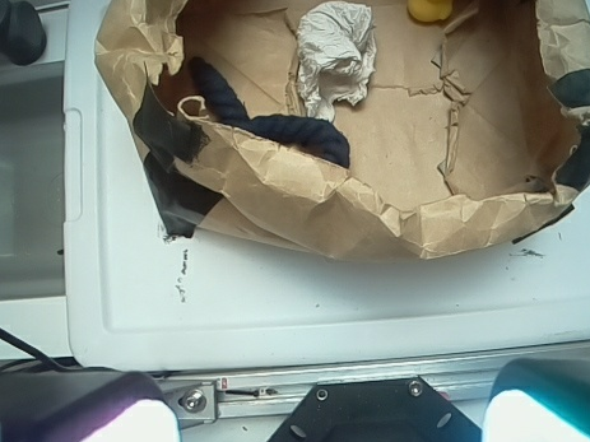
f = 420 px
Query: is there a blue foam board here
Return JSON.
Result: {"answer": false}
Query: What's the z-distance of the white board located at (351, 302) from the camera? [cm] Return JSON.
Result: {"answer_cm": 28.1}
